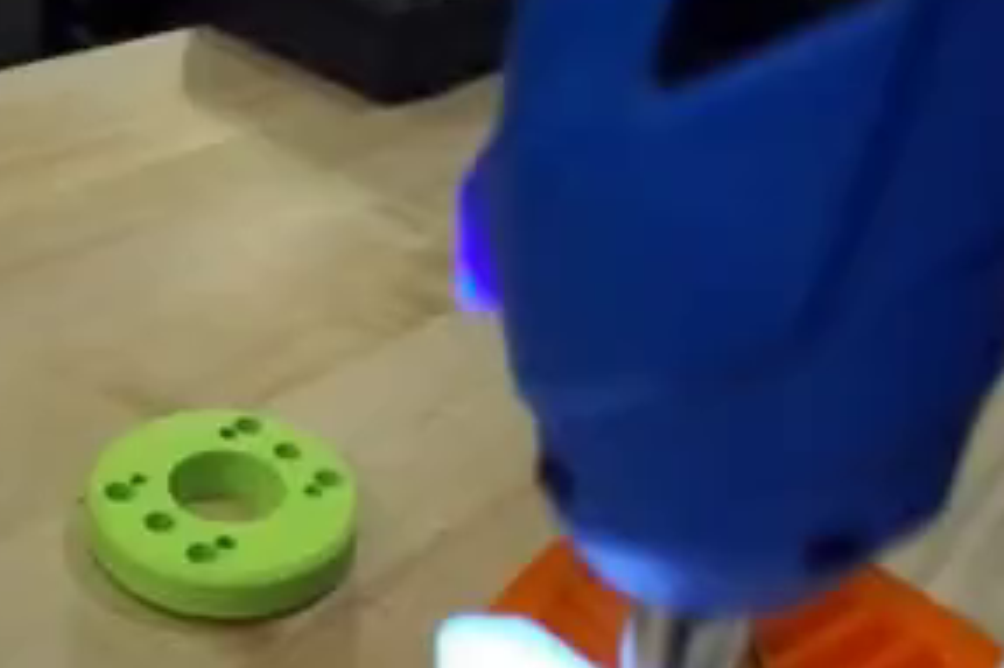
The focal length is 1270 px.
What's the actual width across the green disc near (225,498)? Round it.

~0.08 m

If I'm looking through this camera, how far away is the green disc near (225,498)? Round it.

~0.44 m

